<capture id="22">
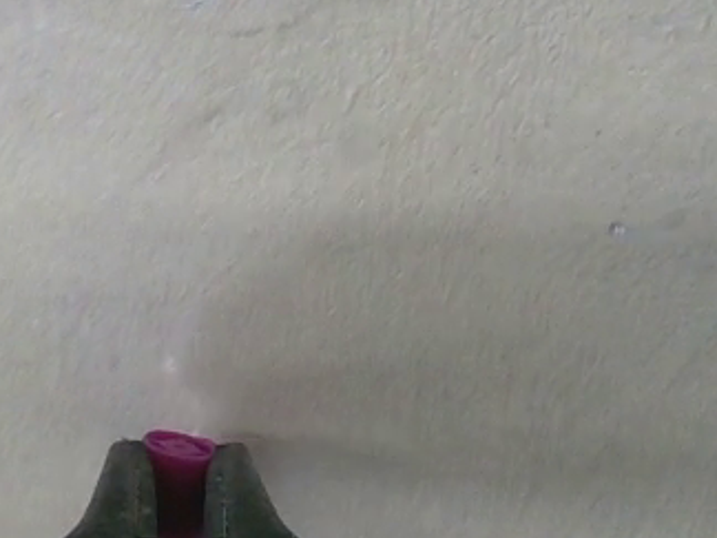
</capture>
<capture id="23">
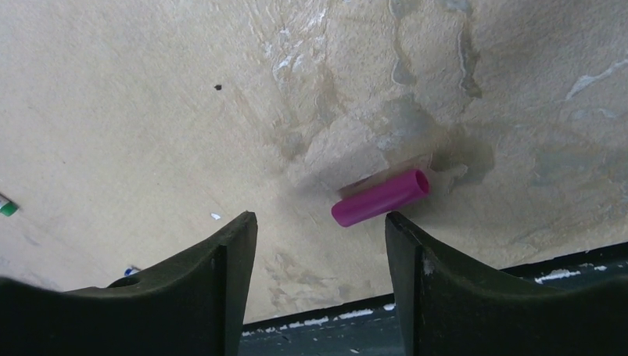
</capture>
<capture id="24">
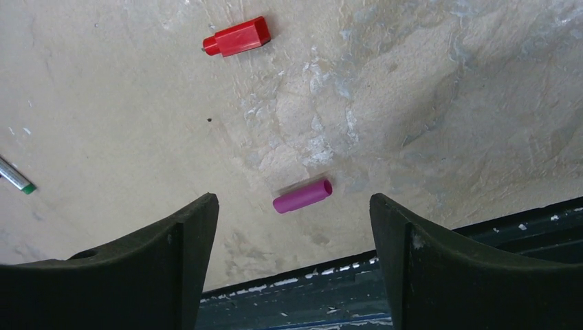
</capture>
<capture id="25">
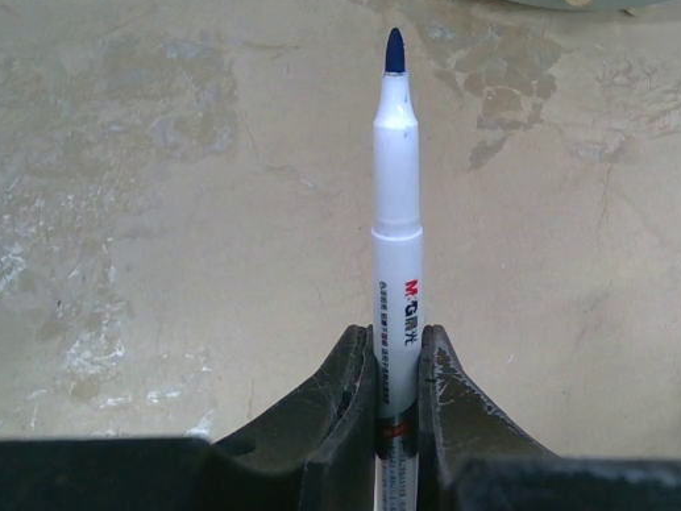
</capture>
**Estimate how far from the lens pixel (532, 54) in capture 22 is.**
147 mm

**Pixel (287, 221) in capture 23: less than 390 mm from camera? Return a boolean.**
true

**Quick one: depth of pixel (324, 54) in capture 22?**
148 mm

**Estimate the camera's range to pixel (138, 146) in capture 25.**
348 mm

